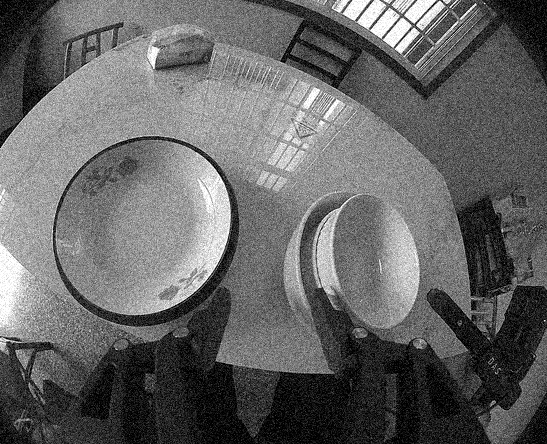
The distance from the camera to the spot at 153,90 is twenty-six centimetres.
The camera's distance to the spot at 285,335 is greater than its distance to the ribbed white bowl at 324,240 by five centimetres.
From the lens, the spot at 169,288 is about fifteen centimetres away.
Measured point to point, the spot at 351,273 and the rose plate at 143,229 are twenty centimetres apart.
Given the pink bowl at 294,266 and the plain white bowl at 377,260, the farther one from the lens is the plain white bowl.
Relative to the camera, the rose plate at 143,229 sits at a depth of seventeen centimetres.
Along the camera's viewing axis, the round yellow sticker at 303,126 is thirty-four centimetres out.
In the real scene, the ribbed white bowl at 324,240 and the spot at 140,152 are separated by twenty centimetres, point to point.
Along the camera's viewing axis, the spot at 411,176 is forty-six centimetres out.
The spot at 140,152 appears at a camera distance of eighteen centimetres.
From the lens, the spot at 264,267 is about twenty-two centimetres away.
